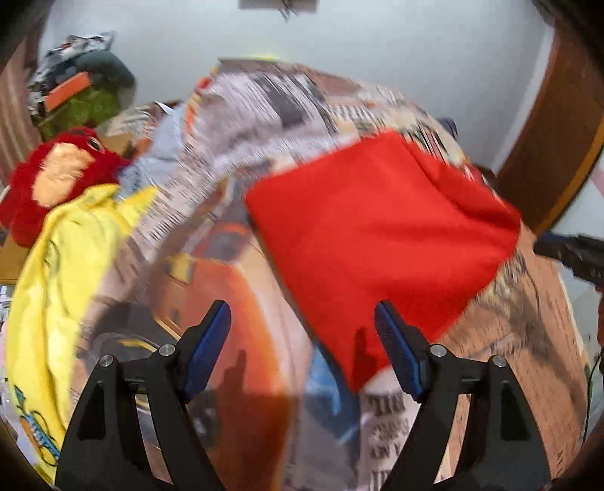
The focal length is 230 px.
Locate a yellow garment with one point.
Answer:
(57, 283)

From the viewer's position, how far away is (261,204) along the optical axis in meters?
0.252

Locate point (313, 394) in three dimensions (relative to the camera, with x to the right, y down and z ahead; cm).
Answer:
(0.8, 11.8, 15.3)

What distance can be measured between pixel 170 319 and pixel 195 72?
1432mm

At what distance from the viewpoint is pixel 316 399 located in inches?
5.91

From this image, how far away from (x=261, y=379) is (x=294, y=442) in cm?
6.2

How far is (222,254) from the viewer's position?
0.258 m

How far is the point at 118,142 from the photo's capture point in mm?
464

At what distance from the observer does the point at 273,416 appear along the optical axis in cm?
14.3

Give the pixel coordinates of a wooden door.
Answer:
(559, 143)

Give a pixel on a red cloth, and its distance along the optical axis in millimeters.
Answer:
(378, 234), 190 millimeters

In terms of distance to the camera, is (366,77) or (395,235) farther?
(366,77)

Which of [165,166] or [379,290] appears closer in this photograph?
[379,290]

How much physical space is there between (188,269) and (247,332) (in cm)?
10.0

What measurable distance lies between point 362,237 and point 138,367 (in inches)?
7.01

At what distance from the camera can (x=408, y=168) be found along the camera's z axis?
9.28 inches

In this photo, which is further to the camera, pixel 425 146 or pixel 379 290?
pixel 425 146

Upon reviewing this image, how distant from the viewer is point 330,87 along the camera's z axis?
53.9 centimetres

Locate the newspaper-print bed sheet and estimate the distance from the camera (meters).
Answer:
(233,264), 0.250 meters

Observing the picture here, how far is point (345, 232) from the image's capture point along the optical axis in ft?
0.643

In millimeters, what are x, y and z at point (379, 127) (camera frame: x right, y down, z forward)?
(173, -261, 455)

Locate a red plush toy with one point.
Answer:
[57, 177]
